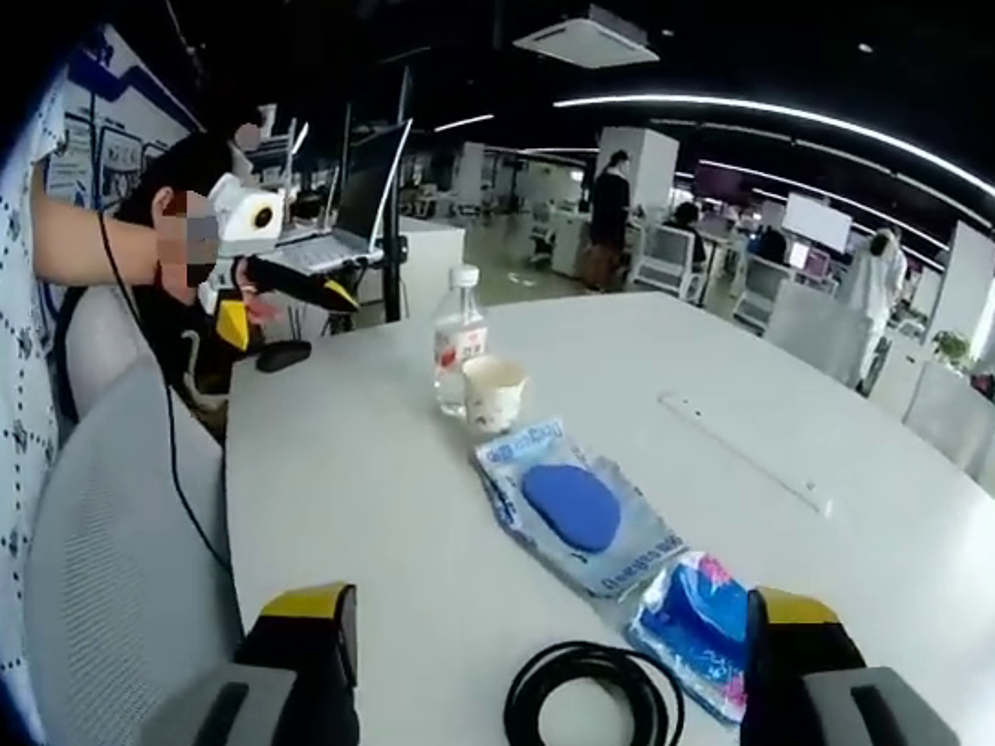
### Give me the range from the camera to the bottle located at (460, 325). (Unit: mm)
401 millimeters

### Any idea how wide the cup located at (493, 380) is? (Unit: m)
0.060 meters

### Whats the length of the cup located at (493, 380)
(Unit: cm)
8.6 centimeters

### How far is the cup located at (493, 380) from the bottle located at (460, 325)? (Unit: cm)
7.2 centimeters

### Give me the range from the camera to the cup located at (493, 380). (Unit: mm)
397 millimeters

